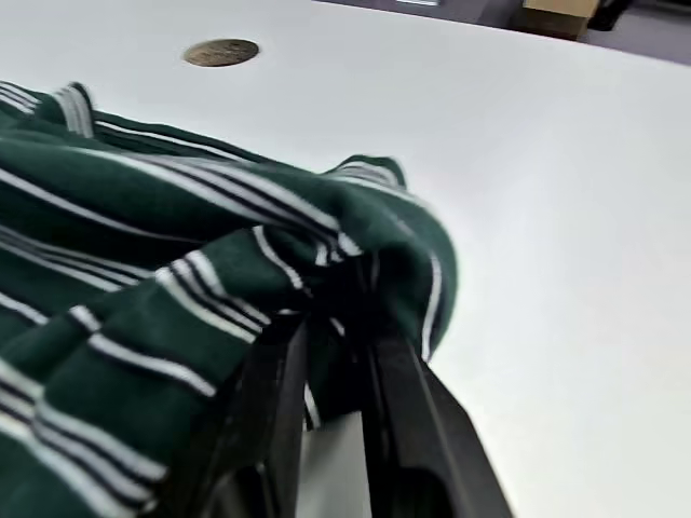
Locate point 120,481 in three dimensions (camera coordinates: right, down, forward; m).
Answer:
(-0.060, 0.054, 0.088)

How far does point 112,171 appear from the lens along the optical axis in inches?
4.15

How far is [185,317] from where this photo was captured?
93 mm

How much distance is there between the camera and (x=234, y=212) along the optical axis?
0.098m

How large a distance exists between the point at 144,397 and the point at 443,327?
0.300 ft

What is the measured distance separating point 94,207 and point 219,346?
6.6 cm

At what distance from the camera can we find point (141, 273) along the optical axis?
11.8cm

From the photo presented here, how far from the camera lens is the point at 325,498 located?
0.303 feet

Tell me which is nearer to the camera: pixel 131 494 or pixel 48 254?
pixel 131 494

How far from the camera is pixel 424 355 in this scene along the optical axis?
101mm

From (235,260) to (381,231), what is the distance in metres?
0.042

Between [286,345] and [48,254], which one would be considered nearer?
[286,345]

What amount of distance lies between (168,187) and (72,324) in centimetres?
5.3

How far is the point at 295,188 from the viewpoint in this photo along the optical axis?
0.092 metres

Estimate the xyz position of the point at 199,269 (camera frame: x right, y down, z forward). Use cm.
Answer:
(-4.0, -0.3, 9.2)

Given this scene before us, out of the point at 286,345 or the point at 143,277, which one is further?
the point at 143,277

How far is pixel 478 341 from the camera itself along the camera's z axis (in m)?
0.116

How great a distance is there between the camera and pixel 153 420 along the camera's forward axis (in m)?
0.089

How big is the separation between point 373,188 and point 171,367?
78 mm

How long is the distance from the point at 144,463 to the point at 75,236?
82mm

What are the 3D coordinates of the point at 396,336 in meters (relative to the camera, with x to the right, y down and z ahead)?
(0.013, 0.013, 0.078)
